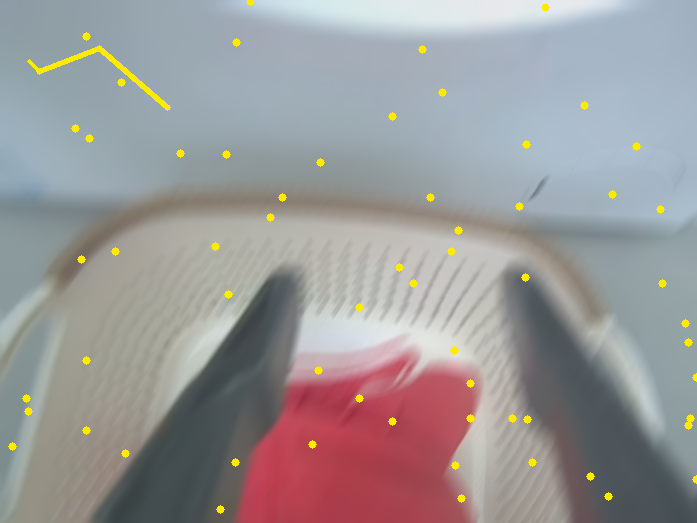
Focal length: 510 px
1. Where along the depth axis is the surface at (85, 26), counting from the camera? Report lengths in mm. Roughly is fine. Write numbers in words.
two hundred fifty-seven millimetres
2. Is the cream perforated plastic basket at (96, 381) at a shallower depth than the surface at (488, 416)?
yep
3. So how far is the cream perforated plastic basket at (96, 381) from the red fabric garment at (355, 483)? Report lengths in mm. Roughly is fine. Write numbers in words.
one hundred sixty-six millimetres
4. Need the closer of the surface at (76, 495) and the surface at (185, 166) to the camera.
the surface at (76, 495)
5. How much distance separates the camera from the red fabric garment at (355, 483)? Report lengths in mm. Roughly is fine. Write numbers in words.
three hundred seventeen millimetres
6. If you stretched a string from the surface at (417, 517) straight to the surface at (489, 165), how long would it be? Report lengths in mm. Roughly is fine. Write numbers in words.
two hundred thirty-three millimetres
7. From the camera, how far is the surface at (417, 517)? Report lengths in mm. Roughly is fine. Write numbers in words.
three hundred ten millimetres
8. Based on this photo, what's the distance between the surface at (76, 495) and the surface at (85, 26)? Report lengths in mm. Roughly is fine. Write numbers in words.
two hundred fifty-three millimetres
